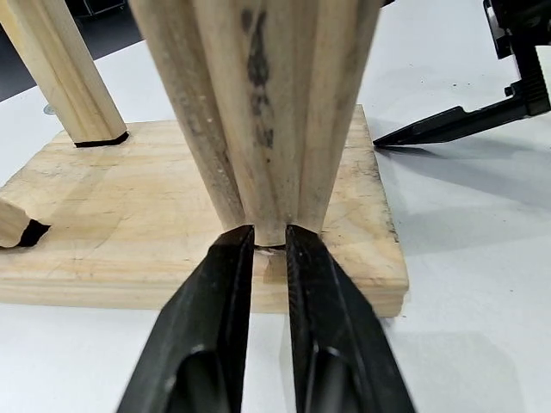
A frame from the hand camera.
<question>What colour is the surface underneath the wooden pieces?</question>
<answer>White.</answer>
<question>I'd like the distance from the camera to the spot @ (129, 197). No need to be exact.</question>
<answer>154 mm.</answer>
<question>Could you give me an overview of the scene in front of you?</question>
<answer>A flat, pale wooden board lies on a white surface, with wooden posts on and around it, some with black at their ends. My two black gripper fingers reach in from the bottom towards the base of the large grooved wooden piece in the middle. On the right, another black, pointed gripper-like part reaches towards the board's edge.</answer>
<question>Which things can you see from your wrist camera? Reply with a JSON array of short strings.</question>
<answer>["flat wooden board", "wooden posts with black ends", "black gripper fingers", "another black pointed tool or gripper", "white surface"]</answer>
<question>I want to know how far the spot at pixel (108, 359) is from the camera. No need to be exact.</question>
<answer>117 mm.</answer>
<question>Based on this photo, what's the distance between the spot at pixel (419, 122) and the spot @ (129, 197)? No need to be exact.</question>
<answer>197 mm.</answer>
